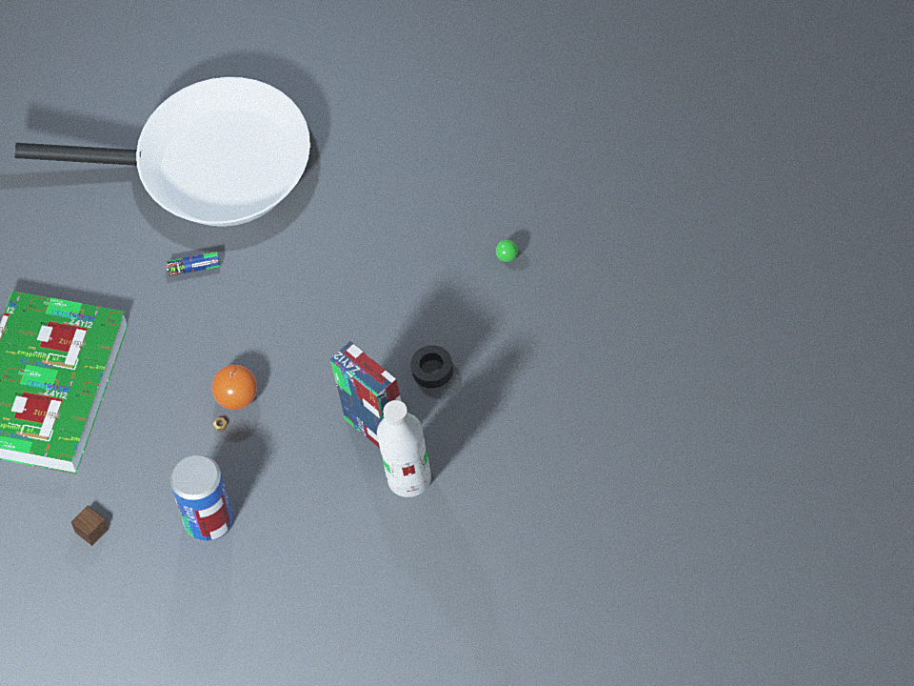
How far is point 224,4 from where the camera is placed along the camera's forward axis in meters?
5.642

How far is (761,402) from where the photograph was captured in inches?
205.97

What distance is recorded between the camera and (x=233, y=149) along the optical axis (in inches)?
216.90

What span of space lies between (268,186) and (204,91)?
170mm

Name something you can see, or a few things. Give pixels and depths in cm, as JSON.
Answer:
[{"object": "can", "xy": [201, 497], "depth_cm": 510.1}, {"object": "book", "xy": [53, 377], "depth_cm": 531.3}]

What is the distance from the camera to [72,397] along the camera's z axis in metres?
5.294

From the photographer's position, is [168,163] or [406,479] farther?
[168,163]

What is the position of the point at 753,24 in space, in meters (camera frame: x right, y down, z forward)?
(0.413, -0.443, 5.539)

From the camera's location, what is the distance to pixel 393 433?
508.8 centimetres

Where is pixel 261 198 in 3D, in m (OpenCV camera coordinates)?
(-0.268, -0.198, 5.463)

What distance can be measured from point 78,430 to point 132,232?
33.2 centimetres

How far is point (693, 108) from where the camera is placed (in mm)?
5478

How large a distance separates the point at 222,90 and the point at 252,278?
11.65 inches

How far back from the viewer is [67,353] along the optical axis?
17.486 feet

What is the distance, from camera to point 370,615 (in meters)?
5.125

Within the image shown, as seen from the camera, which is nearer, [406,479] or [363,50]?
[406,479]

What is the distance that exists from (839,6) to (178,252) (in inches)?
38.63
